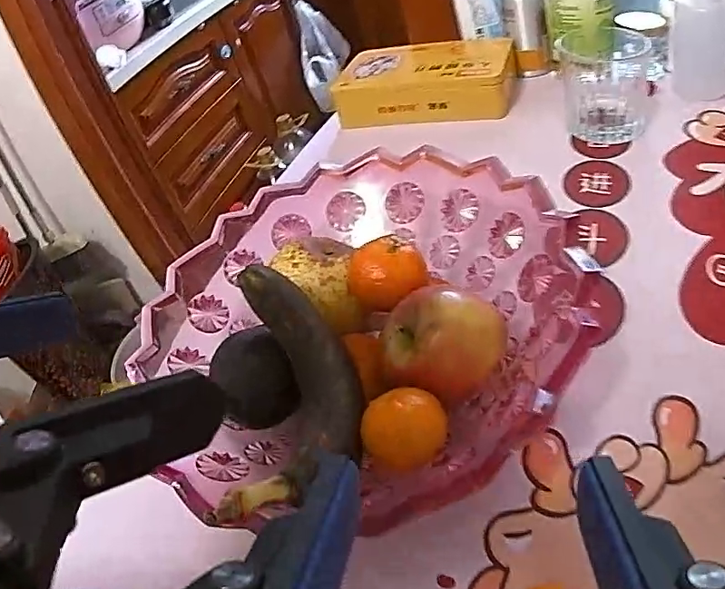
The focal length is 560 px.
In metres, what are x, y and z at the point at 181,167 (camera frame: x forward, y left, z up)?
(1.357, 0.475, 0.325)

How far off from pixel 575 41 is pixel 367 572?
507 mm

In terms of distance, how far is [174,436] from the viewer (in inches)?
4.41

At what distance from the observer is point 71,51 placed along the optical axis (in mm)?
923

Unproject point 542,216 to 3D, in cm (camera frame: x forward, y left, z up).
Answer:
(30.9, -10.3, 4.6)

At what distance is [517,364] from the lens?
0.279m

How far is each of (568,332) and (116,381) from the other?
1273 millimetres

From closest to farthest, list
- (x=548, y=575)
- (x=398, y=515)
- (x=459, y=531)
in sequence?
(x=398, y=515) → (x=548, y=575) → (x=459, y=531)

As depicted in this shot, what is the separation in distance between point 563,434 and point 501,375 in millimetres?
49

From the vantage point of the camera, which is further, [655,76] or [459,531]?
[655,76]

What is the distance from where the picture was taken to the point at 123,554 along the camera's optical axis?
0.313m

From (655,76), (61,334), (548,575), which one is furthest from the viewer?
(655,76)

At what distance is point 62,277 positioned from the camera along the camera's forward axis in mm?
1296

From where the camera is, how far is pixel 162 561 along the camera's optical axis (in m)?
0.301

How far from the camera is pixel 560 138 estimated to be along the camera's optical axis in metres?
0.467

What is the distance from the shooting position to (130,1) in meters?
1.137

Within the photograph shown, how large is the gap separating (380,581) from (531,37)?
0.535m

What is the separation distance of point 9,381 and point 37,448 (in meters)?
1.468

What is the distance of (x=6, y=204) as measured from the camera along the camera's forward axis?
3.727 ft

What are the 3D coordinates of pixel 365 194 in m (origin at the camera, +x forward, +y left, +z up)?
(0.400, -0.001, 0.072)

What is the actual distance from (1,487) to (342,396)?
8.02 inches

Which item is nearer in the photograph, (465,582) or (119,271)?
(465,582)
